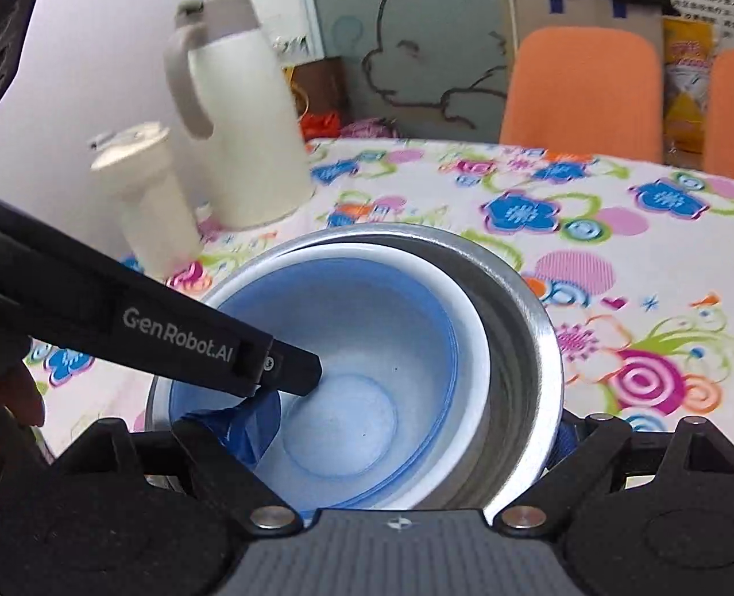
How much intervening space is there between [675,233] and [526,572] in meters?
0.38

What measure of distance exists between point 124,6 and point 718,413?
809 millimetres

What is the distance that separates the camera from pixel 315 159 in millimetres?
607

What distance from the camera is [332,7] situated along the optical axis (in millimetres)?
1470

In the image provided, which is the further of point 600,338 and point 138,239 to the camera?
point 138,239

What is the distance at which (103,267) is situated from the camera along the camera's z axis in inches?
2.75

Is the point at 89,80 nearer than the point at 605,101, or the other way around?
the point at 89,80

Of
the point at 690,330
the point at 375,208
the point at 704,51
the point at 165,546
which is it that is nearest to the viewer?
the point at 165,546

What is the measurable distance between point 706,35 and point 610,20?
33.5 centimetres

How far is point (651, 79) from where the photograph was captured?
2.088ft

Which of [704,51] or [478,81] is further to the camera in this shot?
[478,81]

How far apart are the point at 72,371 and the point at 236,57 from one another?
1.088 ft

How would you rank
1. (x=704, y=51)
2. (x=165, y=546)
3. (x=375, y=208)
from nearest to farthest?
(x=165, y=546) → (x=375, y=208) → (x=704, y=51)

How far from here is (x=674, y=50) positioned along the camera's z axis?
81.6 centimetres

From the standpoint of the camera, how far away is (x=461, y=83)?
4.627ft

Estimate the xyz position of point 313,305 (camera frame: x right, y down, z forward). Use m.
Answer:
(-0.020, 0.003, 0.156)

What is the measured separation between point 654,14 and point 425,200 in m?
0.98

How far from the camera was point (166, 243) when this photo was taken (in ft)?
1.28

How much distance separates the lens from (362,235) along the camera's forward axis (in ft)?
0.53

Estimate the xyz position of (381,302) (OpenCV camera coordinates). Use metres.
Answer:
(0.005, 0.001, 0.145)

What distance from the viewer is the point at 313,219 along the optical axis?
0.45 meters

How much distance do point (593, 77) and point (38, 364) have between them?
3.391ft

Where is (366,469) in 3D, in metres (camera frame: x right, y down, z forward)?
(-0.001, 0.057, 0.134)
